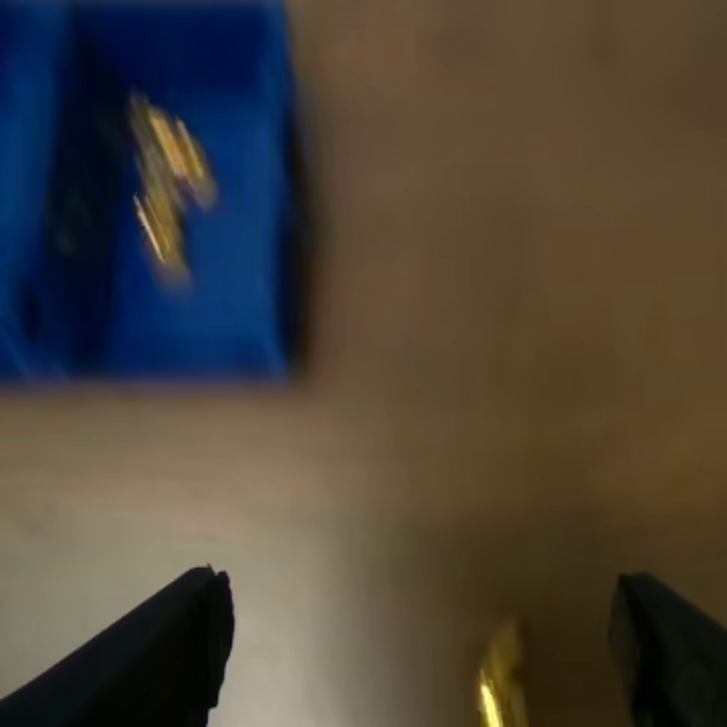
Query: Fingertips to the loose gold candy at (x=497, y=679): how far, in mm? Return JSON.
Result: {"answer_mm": 197}
